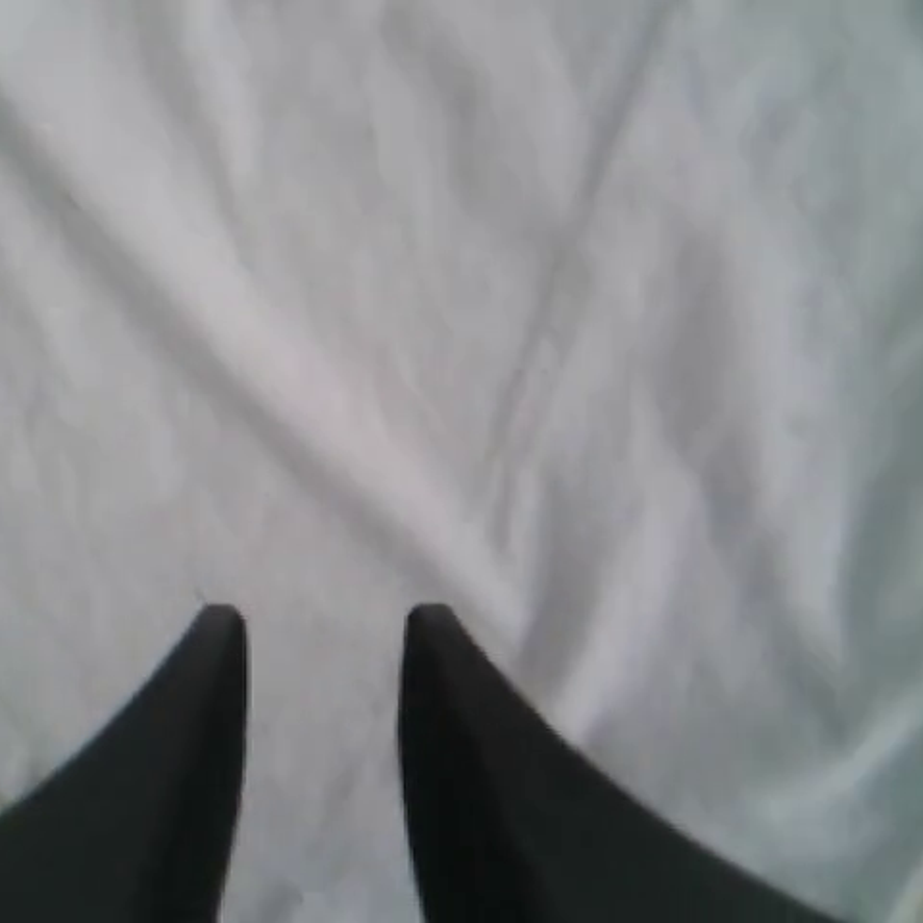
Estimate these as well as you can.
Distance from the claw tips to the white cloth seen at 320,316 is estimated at 6 in.
